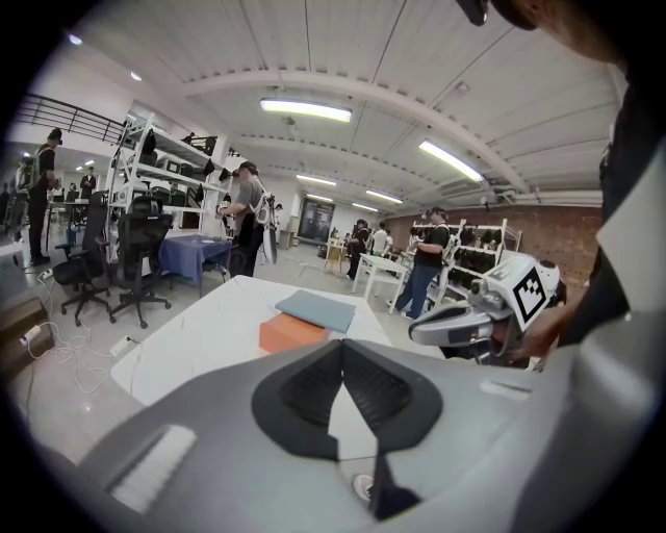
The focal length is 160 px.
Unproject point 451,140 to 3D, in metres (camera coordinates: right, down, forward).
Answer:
(1.713, -1.866, 1.643)

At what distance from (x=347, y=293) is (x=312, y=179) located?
3500mm

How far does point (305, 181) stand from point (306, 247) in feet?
7.188

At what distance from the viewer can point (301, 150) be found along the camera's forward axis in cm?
297.9

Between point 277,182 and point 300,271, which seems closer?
point 300,271

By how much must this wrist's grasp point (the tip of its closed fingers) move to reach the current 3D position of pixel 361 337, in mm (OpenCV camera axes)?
(79, 196, 395)

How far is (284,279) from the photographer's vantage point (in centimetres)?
281.2

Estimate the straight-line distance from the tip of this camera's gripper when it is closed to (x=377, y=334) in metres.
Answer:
0.499

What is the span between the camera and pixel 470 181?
2318 millimetres

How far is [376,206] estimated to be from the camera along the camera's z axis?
191.99 inches

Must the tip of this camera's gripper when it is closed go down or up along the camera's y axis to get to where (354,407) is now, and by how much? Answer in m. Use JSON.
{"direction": "down", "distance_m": 0.240}

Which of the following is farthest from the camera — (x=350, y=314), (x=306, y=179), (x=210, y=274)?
(x=306, y=179)

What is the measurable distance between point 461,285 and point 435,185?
2.477 meters

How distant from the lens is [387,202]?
15.975 ft

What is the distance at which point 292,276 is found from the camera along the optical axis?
3.084 m

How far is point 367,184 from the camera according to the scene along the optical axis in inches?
182.23

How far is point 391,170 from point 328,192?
2.205 m

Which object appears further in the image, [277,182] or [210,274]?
[277,182]

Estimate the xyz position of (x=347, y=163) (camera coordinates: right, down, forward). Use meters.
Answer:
(0.282, -2.599, 3.616)

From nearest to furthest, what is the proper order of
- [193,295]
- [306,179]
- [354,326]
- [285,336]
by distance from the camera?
[285,336]
[354,326]
[193,295]
[306,179]

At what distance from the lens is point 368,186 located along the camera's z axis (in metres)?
4.706

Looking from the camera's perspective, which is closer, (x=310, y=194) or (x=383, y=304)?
(x=383, y=304)

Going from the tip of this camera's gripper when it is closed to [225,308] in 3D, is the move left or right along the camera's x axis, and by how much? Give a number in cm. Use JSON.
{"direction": "left", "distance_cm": 39.1}

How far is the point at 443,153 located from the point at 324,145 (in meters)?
2.455

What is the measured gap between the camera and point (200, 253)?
4.353 ft

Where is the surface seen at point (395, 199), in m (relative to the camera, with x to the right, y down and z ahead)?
(1.840, -2.023, 4.447)

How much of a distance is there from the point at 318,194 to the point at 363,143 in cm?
250.5
